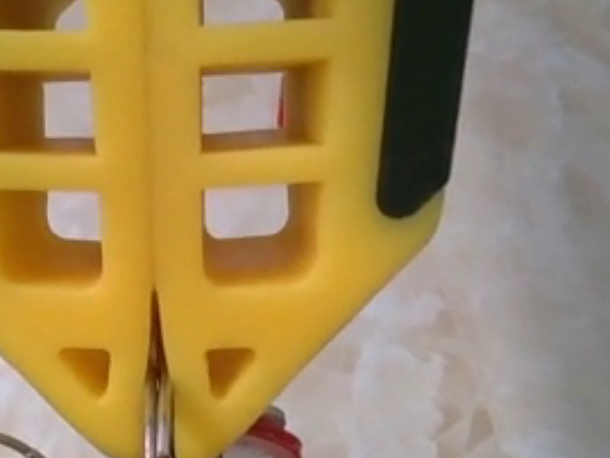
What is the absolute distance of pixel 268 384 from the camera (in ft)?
0.29

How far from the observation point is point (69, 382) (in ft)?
0.28

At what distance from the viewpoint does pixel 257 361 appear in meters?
0.09

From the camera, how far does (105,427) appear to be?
0.09 m

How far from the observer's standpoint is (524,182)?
0.36m

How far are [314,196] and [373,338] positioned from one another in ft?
0.80

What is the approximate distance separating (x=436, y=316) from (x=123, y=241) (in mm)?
258

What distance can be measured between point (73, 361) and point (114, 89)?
0.095 ft

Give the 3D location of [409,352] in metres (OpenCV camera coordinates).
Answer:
(0.035, 0.042, 0.321)

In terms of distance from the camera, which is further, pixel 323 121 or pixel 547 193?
pixel 547 193

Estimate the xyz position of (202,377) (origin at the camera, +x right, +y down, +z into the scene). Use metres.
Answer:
(-0.010, 0.014, 0.087)

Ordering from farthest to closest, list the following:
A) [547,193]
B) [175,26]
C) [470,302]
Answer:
[547,193], [470,302], [175,26]

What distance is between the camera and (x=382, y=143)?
3.09 inches

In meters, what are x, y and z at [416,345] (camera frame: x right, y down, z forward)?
(0.037, 0.040, 0.322)

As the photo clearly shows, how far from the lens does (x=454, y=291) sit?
0.33 meters

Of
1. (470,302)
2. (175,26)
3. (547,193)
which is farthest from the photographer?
(547,193)

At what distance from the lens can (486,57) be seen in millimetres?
383

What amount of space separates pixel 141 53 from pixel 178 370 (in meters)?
0.03

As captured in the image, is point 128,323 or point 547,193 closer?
point 128,323

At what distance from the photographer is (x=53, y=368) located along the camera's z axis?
0.278 feet

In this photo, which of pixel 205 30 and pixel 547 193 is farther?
pixel 547 193
